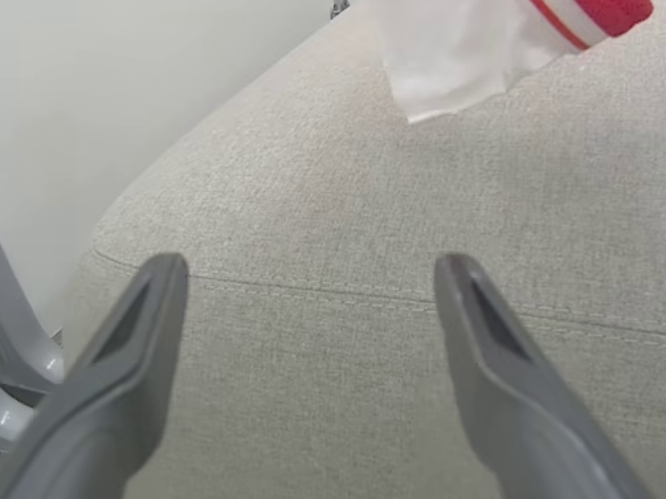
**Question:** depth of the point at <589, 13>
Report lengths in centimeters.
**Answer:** 24.2 centimeters

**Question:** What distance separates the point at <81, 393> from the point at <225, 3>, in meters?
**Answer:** 1.019 meters

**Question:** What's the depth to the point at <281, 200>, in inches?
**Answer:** 13.8 inches

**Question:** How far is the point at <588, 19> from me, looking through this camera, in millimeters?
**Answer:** 243 millimeters

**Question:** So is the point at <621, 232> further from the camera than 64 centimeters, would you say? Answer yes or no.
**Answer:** no

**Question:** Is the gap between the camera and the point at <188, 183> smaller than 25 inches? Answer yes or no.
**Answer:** yes

